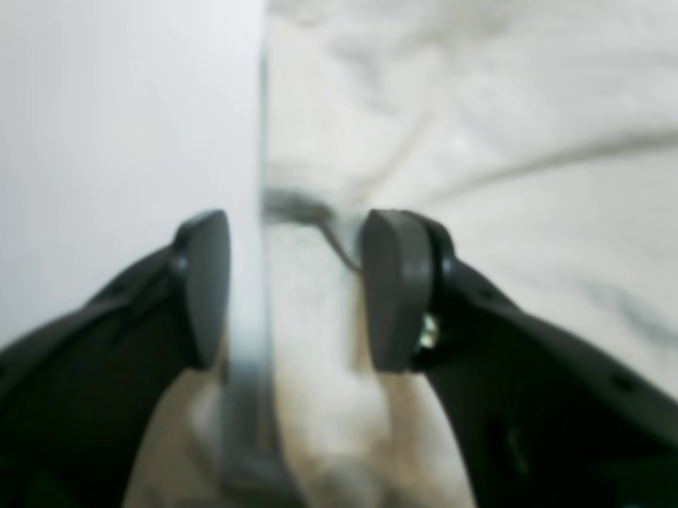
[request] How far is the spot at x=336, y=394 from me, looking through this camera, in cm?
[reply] 12.9 cm
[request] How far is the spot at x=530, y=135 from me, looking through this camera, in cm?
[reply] 13.1 cm
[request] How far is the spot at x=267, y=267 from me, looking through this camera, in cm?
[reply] 12.4 cm
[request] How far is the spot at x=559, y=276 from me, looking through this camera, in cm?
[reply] 14.1 cm
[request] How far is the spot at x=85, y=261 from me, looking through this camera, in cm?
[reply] 11.3 cm
